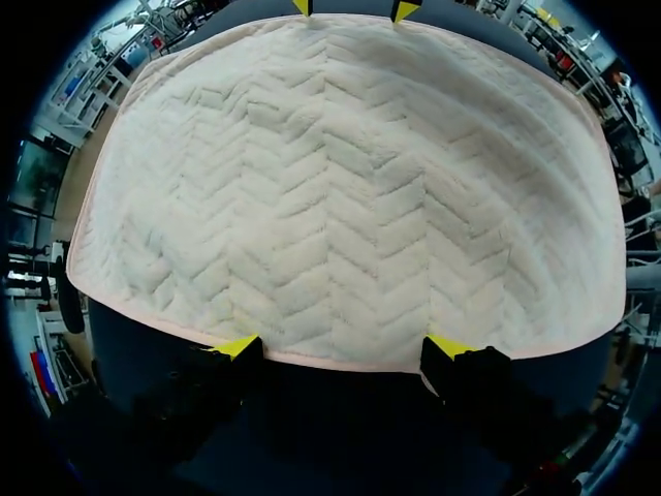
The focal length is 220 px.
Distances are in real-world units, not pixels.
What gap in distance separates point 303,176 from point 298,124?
0.116 feet

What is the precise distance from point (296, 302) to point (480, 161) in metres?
0.13

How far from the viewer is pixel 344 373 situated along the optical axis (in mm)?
103

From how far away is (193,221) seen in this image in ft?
0.35

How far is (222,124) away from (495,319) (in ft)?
0.69

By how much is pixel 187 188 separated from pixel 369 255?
118 mm

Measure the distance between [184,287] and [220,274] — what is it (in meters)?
0.03

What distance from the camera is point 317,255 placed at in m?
0.10

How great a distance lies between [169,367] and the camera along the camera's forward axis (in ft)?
0.33

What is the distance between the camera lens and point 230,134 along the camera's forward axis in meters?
0.11

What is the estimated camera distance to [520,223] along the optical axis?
101mm

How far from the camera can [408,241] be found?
0.10 m

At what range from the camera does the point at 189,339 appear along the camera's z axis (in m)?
0.10

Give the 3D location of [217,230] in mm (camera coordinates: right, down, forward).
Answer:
(-67, -14, 106)

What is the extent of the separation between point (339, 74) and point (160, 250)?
165mm

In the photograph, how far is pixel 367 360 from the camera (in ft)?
0.33

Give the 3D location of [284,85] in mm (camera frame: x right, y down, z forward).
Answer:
(-37, -115, 111)

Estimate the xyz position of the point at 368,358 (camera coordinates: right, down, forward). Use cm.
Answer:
(1.4, 5.1, 10.1)
